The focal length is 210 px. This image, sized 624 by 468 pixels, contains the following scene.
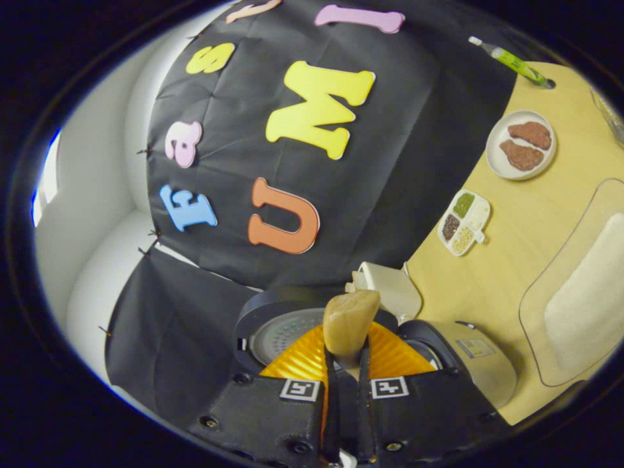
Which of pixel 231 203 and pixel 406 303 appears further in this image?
pixel 231 203

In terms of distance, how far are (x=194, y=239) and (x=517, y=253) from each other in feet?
3.753

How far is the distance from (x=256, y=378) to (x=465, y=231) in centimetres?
54.2

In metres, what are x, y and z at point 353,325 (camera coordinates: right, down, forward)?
(0.019, 0.050, 0.089)

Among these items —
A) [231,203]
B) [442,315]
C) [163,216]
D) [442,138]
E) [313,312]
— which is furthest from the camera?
[163,216]

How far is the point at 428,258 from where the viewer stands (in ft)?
1.901

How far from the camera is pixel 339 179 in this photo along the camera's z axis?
0.630 m

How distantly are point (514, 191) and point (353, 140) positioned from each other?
18.00 inches

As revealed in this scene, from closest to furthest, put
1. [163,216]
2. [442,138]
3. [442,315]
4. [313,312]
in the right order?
[313,312]
[442,315]
[442,138]
[163,216]

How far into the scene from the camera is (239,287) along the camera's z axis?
92.1 cm

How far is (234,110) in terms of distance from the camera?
57.3cm

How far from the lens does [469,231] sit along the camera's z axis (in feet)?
1.315

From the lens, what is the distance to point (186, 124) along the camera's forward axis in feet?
2.019

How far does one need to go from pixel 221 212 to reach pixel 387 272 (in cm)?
67.5

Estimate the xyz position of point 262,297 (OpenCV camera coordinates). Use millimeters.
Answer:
(-54, 76, 211)

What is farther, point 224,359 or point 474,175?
point 224,359

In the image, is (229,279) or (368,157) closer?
(368,157)

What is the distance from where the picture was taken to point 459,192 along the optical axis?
19.20 inches

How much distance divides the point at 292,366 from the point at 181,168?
0.933 m

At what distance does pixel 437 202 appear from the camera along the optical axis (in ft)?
1.875

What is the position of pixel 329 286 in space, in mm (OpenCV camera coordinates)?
(72, 255, 862)

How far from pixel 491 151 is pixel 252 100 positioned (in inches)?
28.91

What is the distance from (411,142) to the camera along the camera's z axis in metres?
0.493
